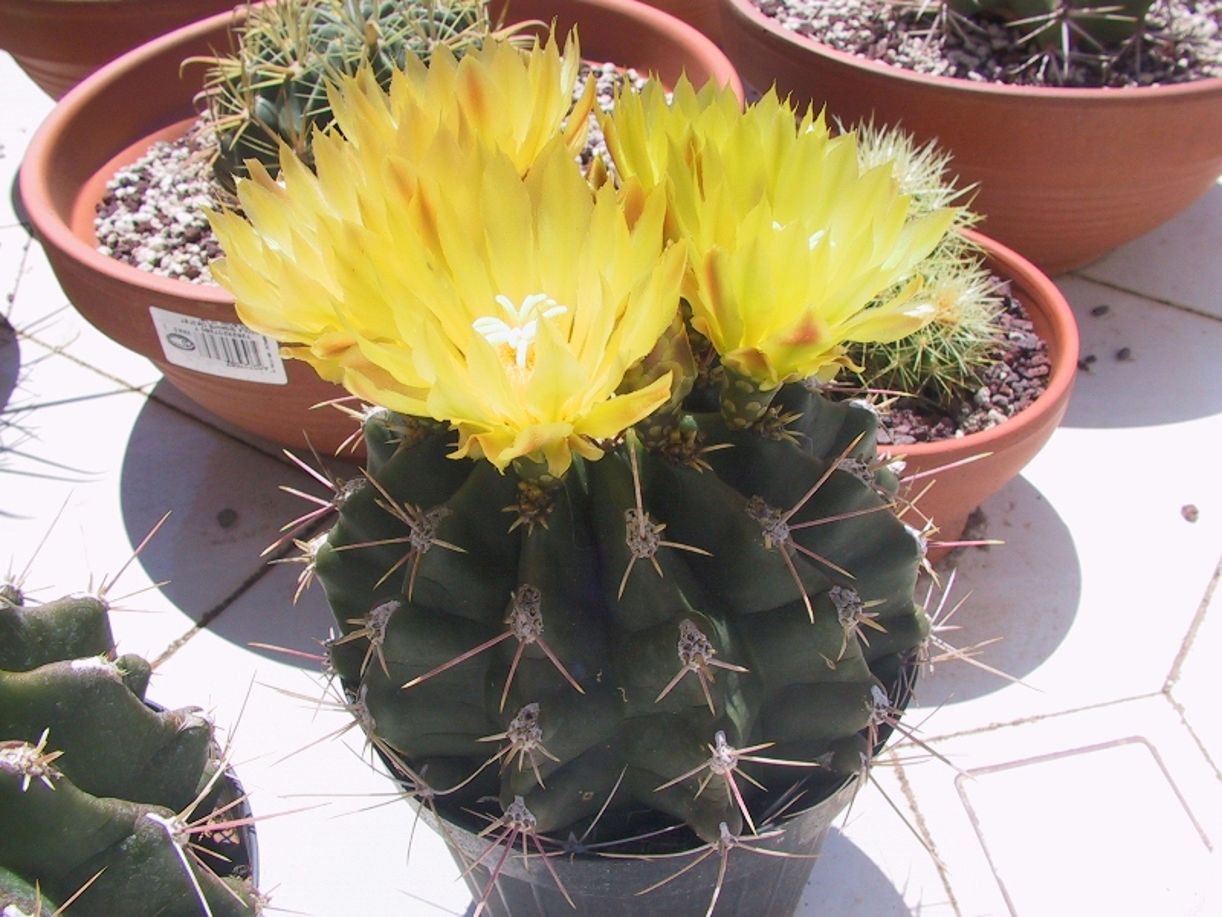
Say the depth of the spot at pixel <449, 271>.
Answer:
11.3 inches
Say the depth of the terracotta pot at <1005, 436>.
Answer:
18.4 inches
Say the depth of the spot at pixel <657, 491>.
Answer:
12.5 inches
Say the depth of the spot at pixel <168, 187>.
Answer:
22.6 inches
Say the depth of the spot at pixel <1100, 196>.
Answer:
22.9 inches
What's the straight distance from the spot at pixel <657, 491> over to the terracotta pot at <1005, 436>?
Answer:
7.1 inches
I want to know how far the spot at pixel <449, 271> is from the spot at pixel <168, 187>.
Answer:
12.5 inches
